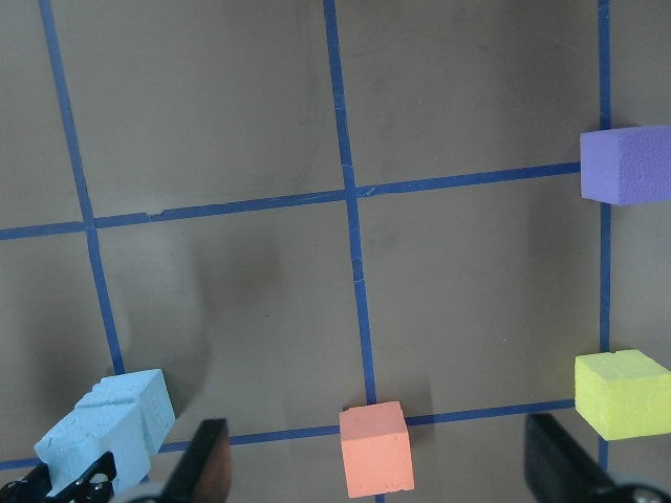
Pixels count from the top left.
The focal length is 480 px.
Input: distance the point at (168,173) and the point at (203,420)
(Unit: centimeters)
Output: 25
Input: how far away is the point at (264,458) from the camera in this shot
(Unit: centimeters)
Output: 50
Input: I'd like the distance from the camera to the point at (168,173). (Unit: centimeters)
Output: 44
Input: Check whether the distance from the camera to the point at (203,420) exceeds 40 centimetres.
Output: yep
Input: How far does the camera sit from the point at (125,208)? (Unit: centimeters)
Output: 45
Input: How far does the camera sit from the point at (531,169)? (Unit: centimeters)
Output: 45
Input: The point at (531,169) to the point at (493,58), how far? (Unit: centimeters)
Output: 11
